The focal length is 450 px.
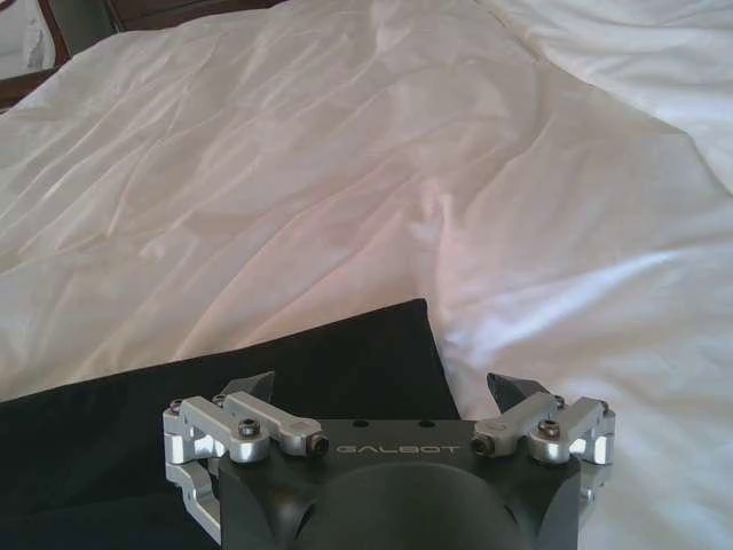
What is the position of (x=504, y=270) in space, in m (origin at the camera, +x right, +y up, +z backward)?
(0.118, 0.006, -0.371)

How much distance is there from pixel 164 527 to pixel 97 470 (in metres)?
0.074

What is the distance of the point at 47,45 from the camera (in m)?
2.482

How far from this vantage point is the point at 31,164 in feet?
2.419

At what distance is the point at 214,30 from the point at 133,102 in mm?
456

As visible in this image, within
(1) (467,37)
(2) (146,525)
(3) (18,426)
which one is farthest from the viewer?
(1) (467,37)

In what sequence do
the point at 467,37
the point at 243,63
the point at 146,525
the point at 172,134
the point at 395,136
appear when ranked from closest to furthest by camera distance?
the point at 146,525 → the point at 395,136 → the point at 172,134 → the point at 467,37 → the point at 243,63

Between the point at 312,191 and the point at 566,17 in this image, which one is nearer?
the point at 312,191

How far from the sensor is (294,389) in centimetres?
32.6

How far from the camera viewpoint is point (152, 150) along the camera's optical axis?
666 millimetres

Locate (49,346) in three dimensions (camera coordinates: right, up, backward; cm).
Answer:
(-28.4, -6.2, -40.5)

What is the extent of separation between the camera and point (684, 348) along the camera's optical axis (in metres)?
0.299

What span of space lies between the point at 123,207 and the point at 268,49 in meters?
0.587

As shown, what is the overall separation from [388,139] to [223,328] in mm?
334

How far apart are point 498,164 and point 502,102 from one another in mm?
156

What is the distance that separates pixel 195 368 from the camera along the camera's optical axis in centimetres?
36.3

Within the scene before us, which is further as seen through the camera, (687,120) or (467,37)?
(467,37)

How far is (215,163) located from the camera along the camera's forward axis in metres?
0.611

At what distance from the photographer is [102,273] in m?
0.465

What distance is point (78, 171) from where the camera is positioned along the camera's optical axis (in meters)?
0.670

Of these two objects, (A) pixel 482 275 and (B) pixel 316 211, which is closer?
(A) pixel 482 275

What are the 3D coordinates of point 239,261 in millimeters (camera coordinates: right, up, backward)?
(-122, 17, -452)

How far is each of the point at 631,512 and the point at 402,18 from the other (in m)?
0.951
